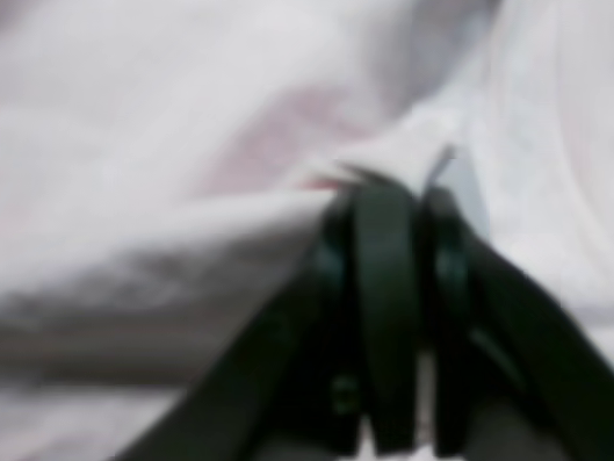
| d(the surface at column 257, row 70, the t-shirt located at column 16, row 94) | 7.4 centimeters |
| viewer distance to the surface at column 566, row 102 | 19.6 centimeters |
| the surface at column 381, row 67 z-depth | 20.4 centimeters |
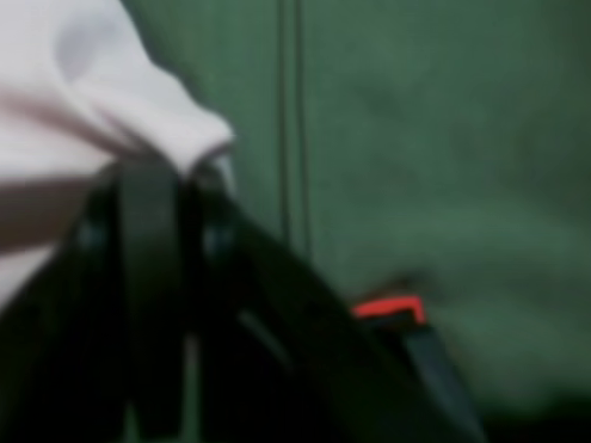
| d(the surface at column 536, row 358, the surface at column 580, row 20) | 13.9 centimeters |
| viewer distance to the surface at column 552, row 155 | 27.8 centimeters |
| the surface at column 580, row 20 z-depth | 29.4 centimeters |
